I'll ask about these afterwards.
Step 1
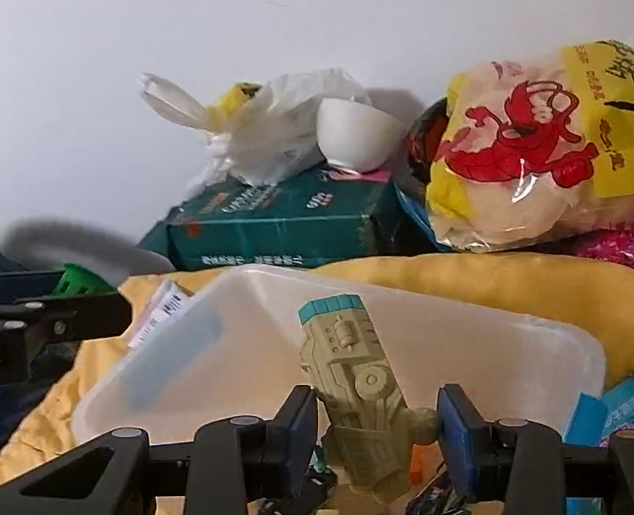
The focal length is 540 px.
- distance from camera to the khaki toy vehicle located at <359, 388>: 12.8 cm
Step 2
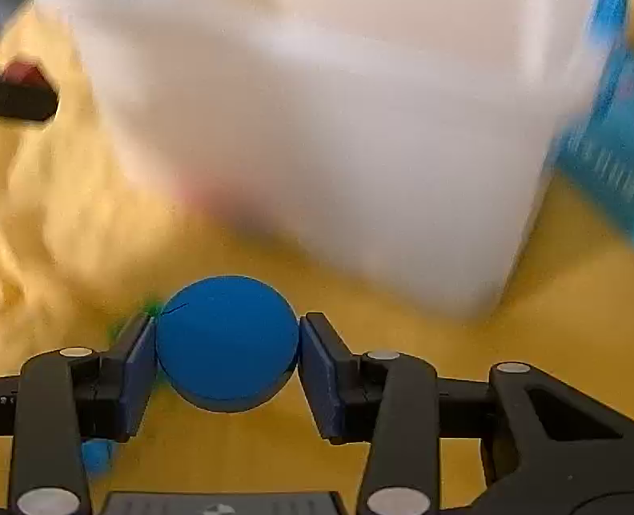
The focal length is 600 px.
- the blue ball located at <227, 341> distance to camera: 12.5 cm
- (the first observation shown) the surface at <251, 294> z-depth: 39.6 cm
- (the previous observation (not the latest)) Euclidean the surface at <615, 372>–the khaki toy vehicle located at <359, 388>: 26.7 cm
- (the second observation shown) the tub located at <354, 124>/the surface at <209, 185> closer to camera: the tub located at <354, 124>
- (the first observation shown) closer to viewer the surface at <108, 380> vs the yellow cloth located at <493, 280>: the surface at <108, 380>
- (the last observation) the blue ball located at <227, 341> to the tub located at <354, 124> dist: 12.3 cm
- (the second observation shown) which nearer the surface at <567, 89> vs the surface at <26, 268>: the surface at <567, 89>
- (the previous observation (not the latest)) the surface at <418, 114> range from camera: 64.0 cm
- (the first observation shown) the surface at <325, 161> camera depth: 65.7 cm
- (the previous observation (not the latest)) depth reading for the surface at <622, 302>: 32.6 cm
